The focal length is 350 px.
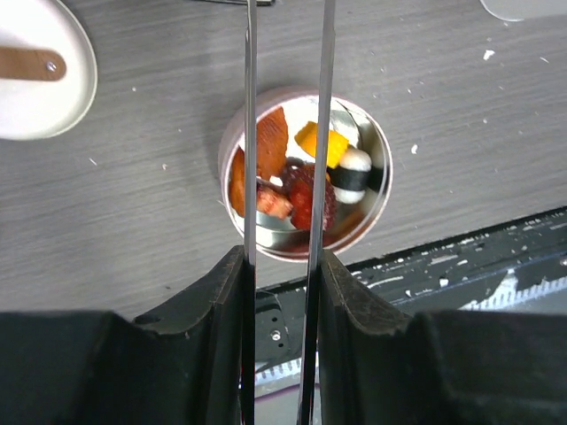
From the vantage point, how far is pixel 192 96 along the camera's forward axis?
28.2 cm

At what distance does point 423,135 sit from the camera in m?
0.342

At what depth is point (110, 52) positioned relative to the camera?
25.7cm

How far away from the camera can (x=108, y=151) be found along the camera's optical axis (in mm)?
284

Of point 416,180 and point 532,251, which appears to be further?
point 532,251

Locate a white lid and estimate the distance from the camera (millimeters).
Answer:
(35, 97), 236 millimeters

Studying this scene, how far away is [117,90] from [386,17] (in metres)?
0.228

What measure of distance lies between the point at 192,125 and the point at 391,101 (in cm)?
18.0

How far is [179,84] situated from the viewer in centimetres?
27.6

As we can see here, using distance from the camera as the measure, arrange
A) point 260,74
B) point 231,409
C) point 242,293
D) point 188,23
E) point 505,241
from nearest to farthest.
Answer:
point 231,409
point 242,293
point 188,23
point 260,74
point 505,241

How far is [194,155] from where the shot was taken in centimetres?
30.1

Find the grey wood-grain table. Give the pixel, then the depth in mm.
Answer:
(133, 204), 307 mm

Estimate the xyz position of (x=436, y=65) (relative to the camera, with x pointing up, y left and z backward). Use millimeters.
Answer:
(137, -139, -315)

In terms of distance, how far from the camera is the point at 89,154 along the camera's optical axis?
0.282 meters

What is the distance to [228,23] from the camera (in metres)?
0.266

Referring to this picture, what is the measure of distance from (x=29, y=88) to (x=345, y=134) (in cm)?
24.7

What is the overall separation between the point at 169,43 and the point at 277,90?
0.293 feet

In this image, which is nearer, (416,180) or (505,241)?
(416,180)

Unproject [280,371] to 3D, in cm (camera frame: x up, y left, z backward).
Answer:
(-19.3, 0.4, -42.5)
